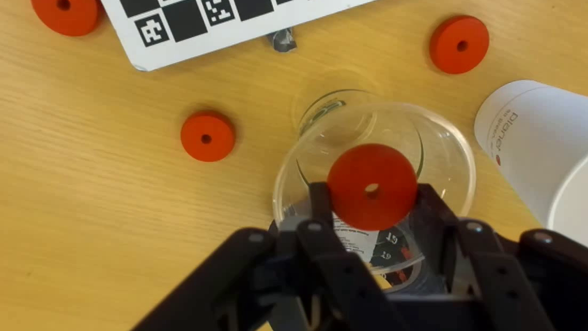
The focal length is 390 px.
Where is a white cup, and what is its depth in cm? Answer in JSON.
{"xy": [558, 138], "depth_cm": 19.9}
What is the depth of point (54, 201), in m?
0.292
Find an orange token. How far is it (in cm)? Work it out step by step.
Position in the image: (459, 44)
Opposite edges: (430, 44), (488, 44)
Apparent span = 488 - 430 = 58 px
Physical span ~ 3.8 cm
Depth = focal length * physical span / apparent span = 390 * 3.8 / 58 = 25.6 cm
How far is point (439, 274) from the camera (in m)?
0.140
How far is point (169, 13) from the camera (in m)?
0.221
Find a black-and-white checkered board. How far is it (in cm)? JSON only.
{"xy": [188, 7], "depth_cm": 22.0}
